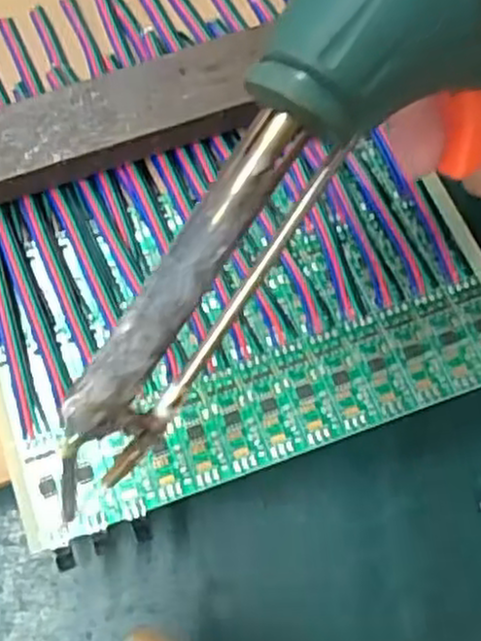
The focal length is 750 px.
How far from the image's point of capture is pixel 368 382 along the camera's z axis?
242mm

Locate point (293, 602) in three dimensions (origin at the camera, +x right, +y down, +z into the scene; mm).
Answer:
(16, 92, 260)

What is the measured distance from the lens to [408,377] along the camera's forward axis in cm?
24.2

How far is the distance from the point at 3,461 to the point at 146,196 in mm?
100

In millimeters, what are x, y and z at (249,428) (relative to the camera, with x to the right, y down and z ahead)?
(1, 32, 236)

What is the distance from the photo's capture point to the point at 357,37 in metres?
0.15

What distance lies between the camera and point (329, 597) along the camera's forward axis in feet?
0.85

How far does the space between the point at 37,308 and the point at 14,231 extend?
1.16 inches

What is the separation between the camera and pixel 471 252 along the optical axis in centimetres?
25.5

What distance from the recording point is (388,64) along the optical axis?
0.15 m

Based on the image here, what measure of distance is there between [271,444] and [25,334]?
87 mm

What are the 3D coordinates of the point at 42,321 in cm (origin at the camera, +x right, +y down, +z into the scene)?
(-6.6, 0.0, 24.3)

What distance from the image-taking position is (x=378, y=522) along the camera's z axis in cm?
26.5

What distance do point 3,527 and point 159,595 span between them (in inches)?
2.31

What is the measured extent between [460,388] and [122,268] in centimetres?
11.3

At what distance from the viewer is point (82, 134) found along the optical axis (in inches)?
9.54

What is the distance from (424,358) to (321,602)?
0.09 m

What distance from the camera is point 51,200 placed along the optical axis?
0.25 m
